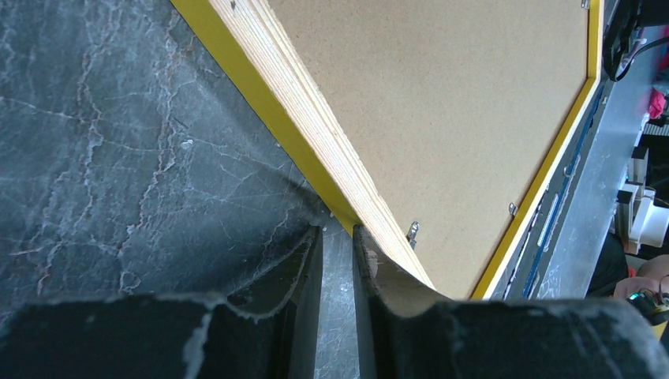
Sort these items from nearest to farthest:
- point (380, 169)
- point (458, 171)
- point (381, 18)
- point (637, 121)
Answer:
point (381, 18), point (380, 169), point (458, 171), point (637, 121)

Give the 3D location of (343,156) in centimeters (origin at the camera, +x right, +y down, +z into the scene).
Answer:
(0.1, -1.2, 12.6)

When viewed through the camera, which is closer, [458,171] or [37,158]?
[37,158]

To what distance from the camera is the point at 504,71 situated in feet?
0.752

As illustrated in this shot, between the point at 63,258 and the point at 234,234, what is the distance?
4.9 cm

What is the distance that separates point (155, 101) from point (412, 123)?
0.119 meters

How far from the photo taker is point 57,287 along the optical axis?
3.58 inches

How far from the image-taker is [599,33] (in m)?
0.333

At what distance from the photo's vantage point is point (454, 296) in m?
0.253

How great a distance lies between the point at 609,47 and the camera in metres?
0.417

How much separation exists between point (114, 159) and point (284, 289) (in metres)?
0.060

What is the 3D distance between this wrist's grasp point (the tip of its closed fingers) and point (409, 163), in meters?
0.060

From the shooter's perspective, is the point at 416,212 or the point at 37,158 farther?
the point at 416,212

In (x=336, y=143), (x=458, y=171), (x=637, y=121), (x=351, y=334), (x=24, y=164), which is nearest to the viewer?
(x=24, y=164)

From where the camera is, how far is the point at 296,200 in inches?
5.53

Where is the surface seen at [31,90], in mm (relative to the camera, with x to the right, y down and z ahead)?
(-72, -23, 79)

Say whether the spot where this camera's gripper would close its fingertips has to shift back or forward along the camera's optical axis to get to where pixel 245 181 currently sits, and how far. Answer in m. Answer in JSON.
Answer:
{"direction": "back", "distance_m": 0.026}

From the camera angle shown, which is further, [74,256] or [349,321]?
[349,321]

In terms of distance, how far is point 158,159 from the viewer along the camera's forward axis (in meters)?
0.101

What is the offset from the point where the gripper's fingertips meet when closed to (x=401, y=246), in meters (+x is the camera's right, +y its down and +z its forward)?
(0.033, 0.009, 0.021)

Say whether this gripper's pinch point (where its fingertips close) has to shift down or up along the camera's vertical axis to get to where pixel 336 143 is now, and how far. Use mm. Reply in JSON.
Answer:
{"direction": "up", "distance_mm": 35}

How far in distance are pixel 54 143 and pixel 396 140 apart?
131 millimetres

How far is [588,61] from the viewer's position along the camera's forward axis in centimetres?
34.7

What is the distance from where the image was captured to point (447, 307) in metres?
0.034

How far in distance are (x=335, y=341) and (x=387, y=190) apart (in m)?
0.084

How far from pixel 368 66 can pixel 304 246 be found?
8.1 cm

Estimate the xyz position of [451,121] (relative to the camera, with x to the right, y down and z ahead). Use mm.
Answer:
(65, -40, 198)
